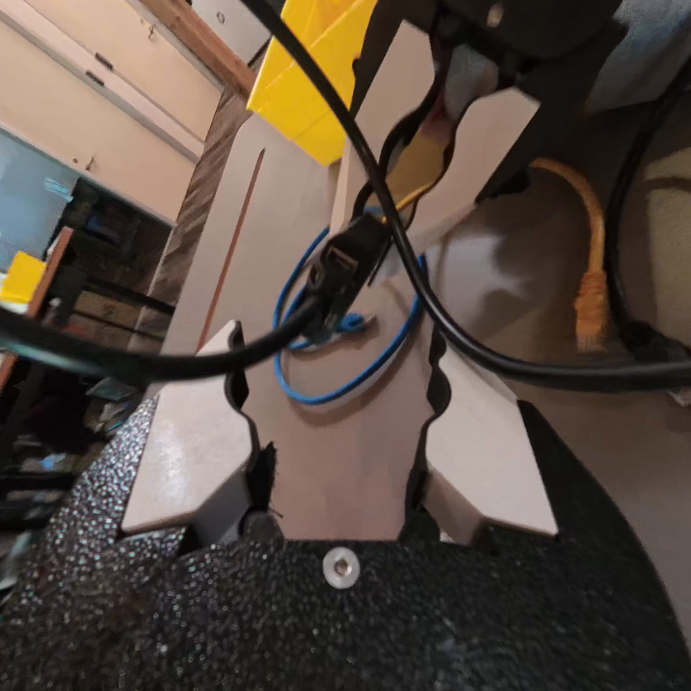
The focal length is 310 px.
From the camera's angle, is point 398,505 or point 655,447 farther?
point 398,505

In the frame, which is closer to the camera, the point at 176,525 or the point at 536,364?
the point at 176,525

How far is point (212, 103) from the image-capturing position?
164.05 inches

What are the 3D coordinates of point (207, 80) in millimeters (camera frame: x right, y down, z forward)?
(-1840, -3512, 4147)

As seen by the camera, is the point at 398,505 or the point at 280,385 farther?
the point at 280,385

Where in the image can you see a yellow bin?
(312, 83)

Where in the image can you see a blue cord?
[348,391]

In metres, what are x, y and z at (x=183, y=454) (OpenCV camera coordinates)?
(-0.037, 0.025, 0.069)

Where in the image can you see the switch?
[344,271]

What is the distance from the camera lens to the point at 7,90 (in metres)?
2.73

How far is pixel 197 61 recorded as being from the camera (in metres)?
4.04

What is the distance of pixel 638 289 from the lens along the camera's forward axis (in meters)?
0.15

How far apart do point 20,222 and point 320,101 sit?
12.944 ft

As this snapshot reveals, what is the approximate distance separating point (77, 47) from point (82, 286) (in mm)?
3539

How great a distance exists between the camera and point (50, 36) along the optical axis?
9.558 feet

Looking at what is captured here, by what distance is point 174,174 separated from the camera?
12.426ft

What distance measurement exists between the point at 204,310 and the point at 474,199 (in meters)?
0.45

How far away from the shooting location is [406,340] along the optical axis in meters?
0.23

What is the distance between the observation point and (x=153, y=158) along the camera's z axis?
3.62 meters

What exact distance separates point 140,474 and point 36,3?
5126mm
